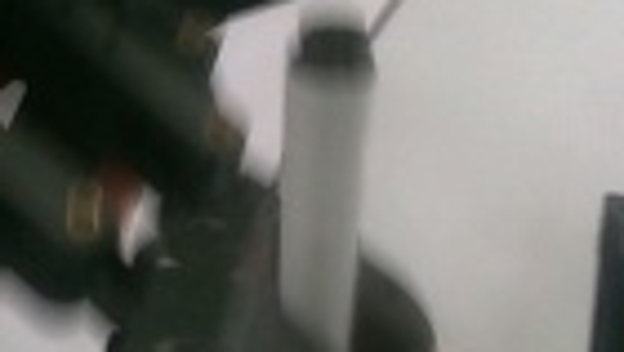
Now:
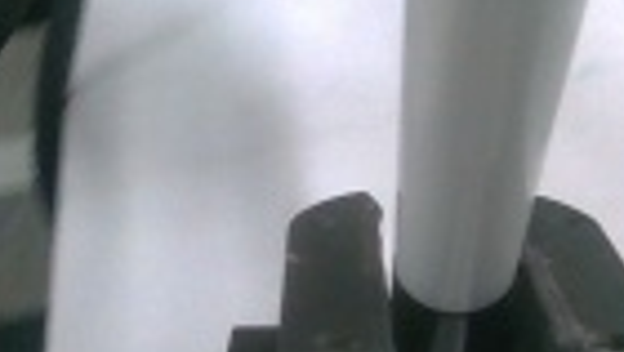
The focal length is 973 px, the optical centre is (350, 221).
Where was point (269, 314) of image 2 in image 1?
out of view
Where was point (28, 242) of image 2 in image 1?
out of view
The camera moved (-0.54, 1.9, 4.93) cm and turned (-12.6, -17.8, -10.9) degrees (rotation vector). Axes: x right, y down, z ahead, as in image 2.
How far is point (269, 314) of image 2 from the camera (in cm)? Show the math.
In image 1: out of view, so can't triangulate
Depth by eye ≈ 24.0 cm
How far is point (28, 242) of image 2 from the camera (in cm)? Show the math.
In image 1: out of view, so can't triangulate
Depth by eye ≈ 144.6 cm
